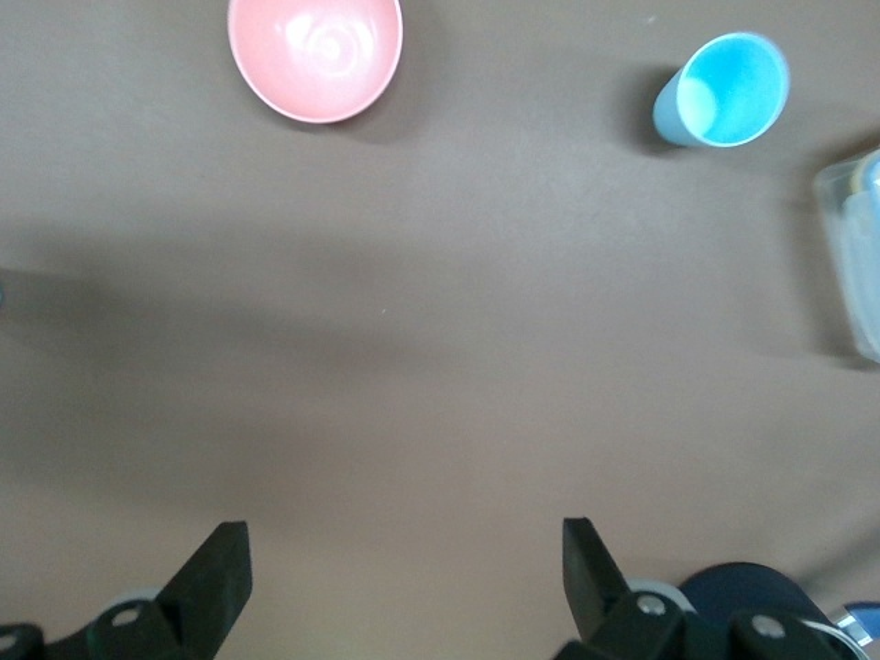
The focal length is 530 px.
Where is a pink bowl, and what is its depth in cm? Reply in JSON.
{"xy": [319, 58], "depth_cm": 45.1}
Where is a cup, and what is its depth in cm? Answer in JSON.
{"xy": [725, 96], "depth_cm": 43.5}
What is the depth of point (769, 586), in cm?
52.1
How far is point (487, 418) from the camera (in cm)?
53.1
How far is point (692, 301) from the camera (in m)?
0.495
